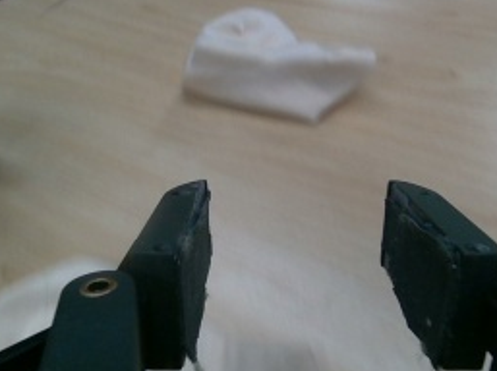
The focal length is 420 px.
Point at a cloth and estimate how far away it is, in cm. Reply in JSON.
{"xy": [260, 70], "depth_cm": 23.8}
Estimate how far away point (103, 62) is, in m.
0.314
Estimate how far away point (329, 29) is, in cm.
29.6
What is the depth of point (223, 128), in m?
0.251
